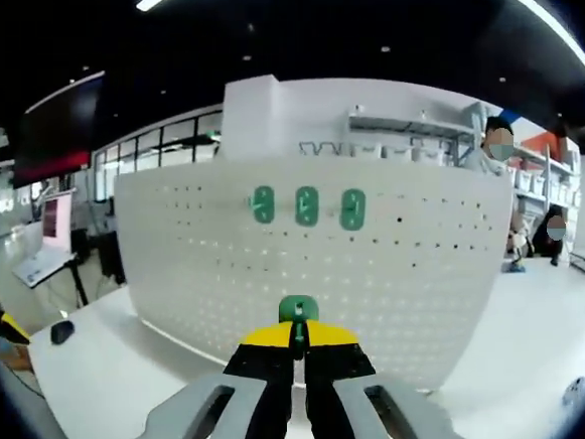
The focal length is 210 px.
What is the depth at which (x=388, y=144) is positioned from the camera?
2.32 meters

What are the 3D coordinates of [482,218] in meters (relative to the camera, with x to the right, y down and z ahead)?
(0.226, -0.002, 0.179)

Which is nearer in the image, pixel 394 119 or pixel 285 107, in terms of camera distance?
pixel 394 119

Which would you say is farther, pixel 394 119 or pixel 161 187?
pixel 394 119

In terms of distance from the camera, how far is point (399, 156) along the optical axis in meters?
1.84

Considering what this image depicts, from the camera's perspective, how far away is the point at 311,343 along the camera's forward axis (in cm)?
8.0

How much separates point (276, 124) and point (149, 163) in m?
3.37

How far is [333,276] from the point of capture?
9.57 inches

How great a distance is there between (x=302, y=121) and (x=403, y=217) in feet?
8.99

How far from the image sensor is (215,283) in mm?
297

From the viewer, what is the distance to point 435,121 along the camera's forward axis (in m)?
1.73

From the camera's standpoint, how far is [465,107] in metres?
1.89

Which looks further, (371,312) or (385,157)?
(385,157)

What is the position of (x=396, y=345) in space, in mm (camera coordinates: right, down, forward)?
(144, 177, 234)

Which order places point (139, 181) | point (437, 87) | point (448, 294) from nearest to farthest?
point (448, 294)
point (139, 181)
point (437, 87)

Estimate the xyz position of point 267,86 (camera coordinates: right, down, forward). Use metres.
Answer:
(-0.348, -1.783, 2.441)

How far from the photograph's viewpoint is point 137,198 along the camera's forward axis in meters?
0.33

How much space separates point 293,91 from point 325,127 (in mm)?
720

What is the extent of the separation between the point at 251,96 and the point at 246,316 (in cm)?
291.3

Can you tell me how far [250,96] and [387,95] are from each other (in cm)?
182.0

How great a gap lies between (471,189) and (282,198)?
227 mm

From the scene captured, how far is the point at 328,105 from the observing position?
2.49m

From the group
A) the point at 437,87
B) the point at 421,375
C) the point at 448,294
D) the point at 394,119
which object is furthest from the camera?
the point at 437,87
